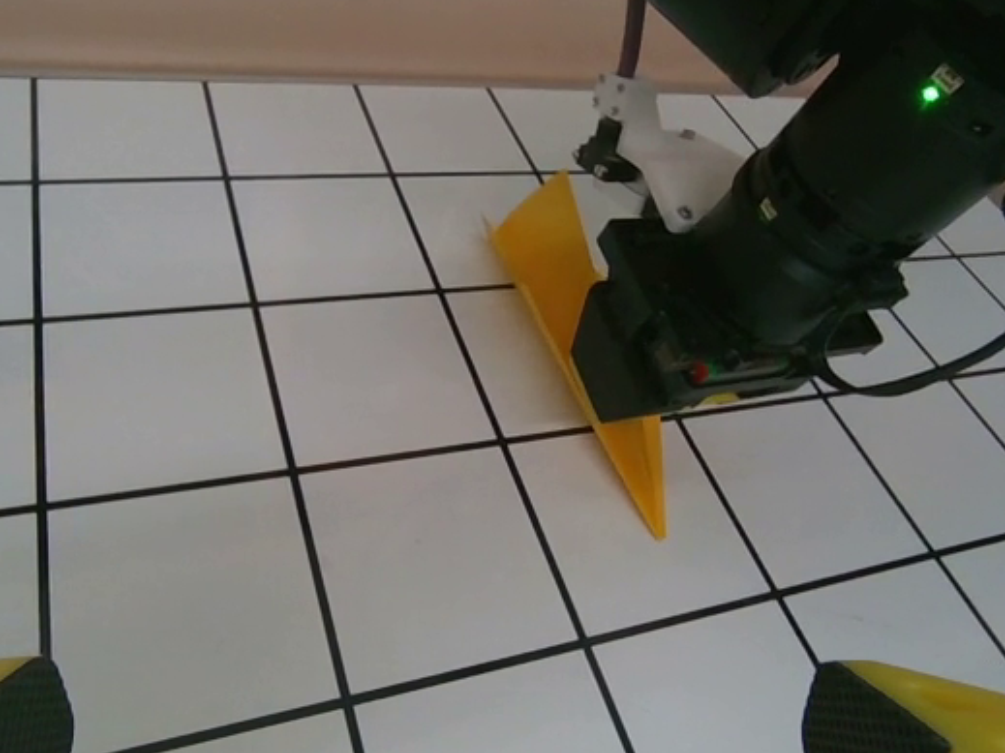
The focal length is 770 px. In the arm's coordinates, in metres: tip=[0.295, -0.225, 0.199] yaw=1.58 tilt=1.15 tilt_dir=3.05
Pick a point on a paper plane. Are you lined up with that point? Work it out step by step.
Paper plane: pixel (556, 260)
Going straight down, the gripper lands: below the picture
Offset right in the picture ≈ 0.098 m
Offset up in the picture ≈ 0.277 m
Picture right, in the arm's axes = (cos(yaw), sin(yaw)) = (cos(1.58), sin(1.58)) = (-0.009, 1.000)
Picture up, in the arm's axes = (-sin(yaw), cos(yaw)) = (-1.000, -0.009)
Move = offset right * picture right + offset up * picture up = 0.098 * (-0.009, 1.000) + 0.277 * (-1.000, -0.009) = (-0.278, 0.096) m
Goal = tip + move = (0.295, -0.225) + (-0.278, 0.096) = (0.017, -0.129) m
Length of the move = sqrt((-0.278)^2 + 0.096^2) = 0.294 m
Lined up (within 0.02 m)? 0.294 >= 0.02, so no
